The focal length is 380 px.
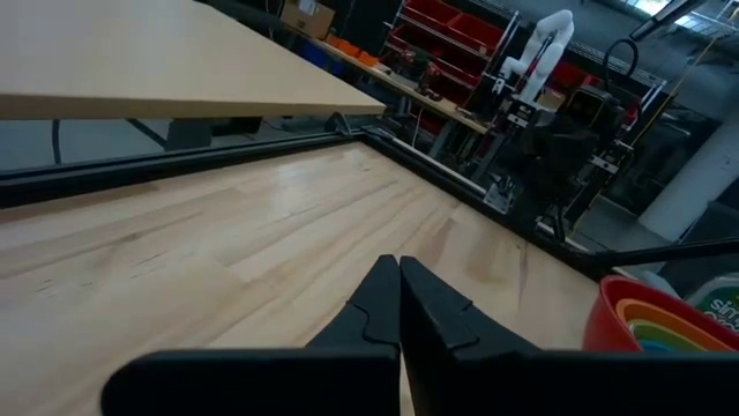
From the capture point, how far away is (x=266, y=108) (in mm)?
635

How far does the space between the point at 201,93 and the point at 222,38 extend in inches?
18.69

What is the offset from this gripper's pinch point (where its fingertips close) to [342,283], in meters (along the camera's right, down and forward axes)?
(-0.039, 0.050, 0.252)

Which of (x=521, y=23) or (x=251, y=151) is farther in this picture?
(x=521, y=23)

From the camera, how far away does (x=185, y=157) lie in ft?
1.339

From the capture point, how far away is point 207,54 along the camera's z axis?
0.724 metres

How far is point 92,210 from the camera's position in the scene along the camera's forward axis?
305mm

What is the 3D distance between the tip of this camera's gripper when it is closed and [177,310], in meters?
0.215

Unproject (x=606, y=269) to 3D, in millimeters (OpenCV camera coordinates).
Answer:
(442, 110, 700)

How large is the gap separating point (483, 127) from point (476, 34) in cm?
194.7

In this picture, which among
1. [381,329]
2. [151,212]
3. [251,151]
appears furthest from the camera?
[251,151]

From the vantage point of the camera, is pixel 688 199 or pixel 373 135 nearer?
pixel 373 135

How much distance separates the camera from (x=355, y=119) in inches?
35.66

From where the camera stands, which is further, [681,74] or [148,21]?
[681,74]

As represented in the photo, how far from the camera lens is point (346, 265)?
1.289ft

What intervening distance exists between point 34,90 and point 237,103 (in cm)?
25.2

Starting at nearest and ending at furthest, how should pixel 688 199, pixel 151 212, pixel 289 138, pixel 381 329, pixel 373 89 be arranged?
pixel 381 329 < pixel 151 212 < pixel 289 138 < pixel 373 89 < pixel 688 199

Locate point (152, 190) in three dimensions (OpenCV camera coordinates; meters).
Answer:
(-0.215, -0.021, 0.364)

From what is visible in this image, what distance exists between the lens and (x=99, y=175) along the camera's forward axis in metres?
0.326

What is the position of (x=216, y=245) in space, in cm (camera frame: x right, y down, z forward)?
(-13.9, 3.0, 33.3)

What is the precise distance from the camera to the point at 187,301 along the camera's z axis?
0.884ft

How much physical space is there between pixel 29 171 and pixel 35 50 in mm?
239

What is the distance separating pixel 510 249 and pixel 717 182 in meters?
4.833

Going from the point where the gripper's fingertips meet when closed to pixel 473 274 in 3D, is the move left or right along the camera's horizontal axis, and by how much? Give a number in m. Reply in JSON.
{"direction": "right", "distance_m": 0.125}

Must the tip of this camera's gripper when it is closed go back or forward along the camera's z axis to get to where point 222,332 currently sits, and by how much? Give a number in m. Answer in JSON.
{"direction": "forward", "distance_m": 0.149}

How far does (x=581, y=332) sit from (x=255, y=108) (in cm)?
58.3

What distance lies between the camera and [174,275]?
28.4 cm
